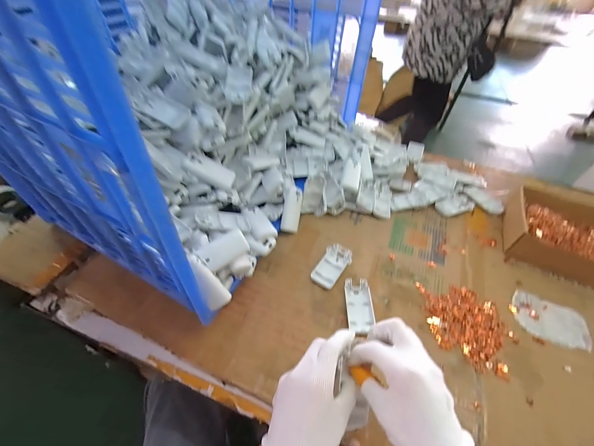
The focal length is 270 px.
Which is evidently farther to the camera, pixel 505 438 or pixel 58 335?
pixel 58 335

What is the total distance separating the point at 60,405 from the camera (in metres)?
1.32

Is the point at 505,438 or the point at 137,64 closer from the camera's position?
the point at 505,438

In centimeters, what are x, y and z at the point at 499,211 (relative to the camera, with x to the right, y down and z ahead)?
(47.4, -2.8, 62.2)

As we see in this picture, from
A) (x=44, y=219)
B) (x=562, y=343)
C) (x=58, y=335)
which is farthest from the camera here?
(x=58, y=335)

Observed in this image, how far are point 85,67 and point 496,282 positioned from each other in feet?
2.79

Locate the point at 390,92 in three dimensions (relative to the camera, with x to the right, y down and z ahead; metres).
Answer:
(0.646, -0.901, 1.833)

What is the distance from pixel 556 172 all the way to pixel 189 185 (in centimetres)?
222.2

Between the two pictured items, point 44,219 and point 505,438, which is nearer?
point 505,438

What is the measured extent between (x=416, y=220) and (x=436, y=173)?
179mm

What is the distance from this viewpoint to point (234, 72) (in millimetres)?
502

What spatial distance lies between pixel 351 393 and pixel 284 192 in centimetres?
37.1

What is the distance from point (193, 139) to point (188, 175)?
0.06 m

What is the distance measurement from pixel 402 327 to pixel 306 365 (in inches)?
4.45

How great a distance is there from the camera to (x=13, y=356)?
3.810ft

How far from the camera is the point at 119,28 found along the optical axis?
0.50 metres

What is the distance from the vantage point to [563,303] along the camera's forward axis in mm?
481

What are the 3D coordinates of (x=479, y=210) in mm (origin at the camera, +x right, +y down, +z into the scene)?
(429, -29, 625)

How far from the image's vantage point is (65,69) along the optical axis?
0.44m

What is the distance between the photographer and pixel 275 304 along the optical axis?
0.47 meters

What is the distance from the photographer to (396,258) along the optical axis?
53.9cm

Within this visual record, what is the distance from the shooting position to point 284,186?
55.4cm

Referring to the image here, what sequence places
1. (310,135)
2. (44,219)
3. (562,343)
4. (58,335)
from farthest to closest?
(58,335)
(310,135)
(44,219)
(562,343)
